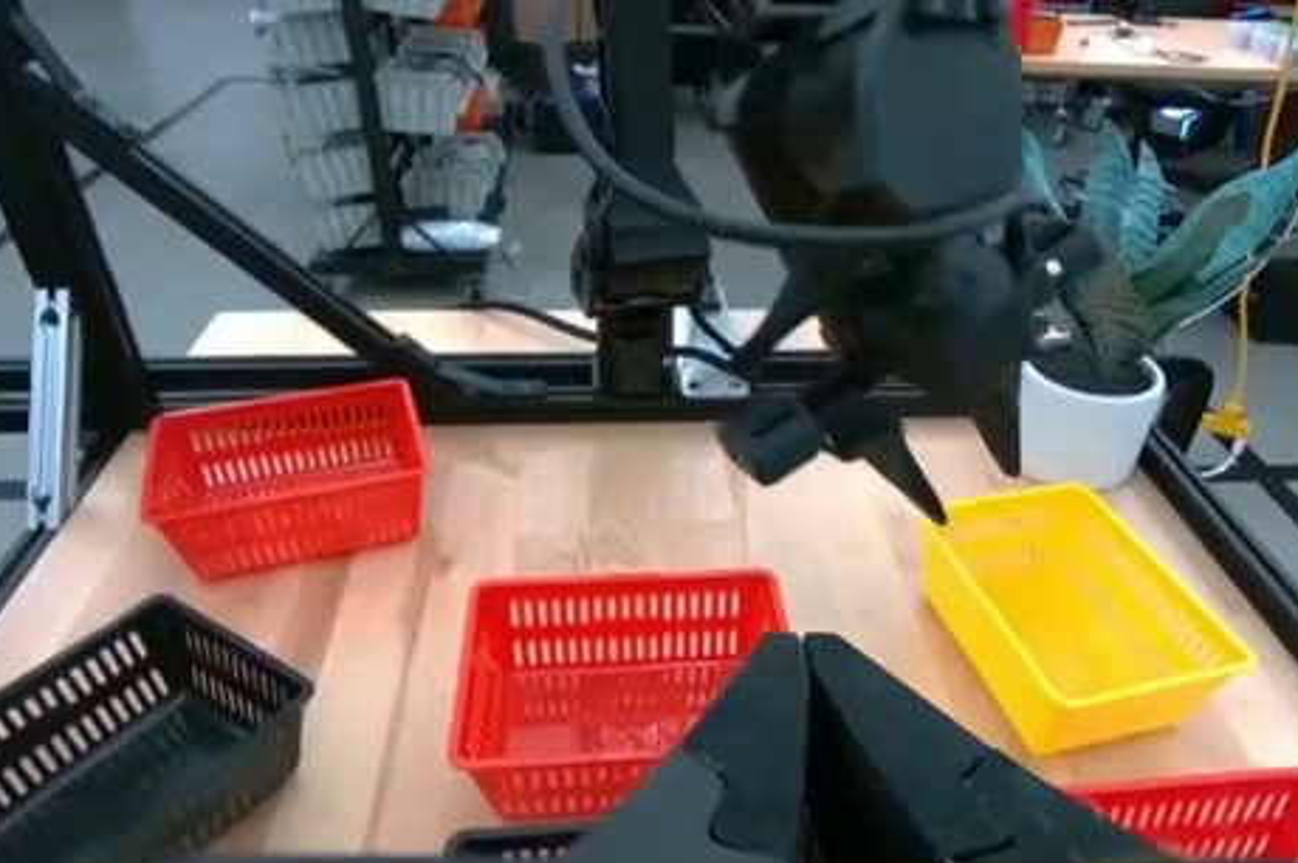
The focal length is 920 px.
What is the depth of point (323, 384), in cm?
66.9
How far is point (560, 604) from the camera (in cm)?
45.5
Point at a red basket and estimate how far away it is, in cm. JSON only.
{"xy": [263, 497], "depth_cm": 49.2}
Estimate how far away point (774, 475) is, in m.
0.382
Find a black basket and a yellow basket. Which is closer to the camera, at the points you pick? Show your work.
Black basket: pixel (119, 757), depth ≈ 42.2 cm
Yellow basket: pixel (1096, 647), depth ≈ 50.5 cm
Compare the depths: 42.2 < 50.5
Answer: black basket
